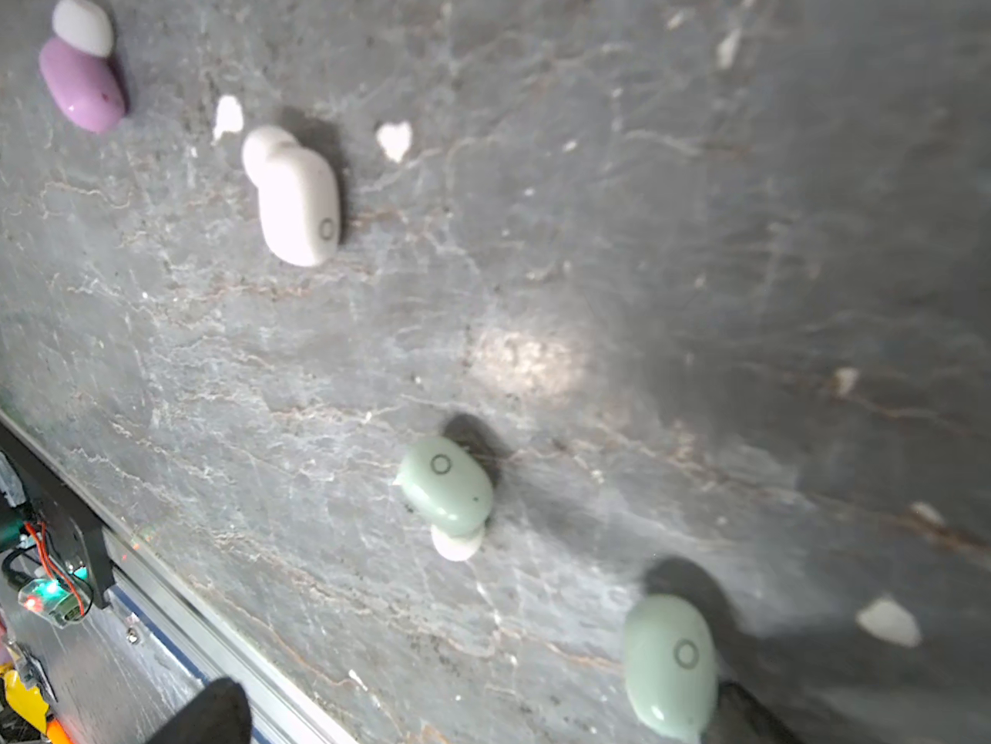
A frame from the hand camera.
To touch the earbud at (290,175), the robot must shift its gripper 3.5 cm to the left, 8.0 cm up and 4.9 cm forward.
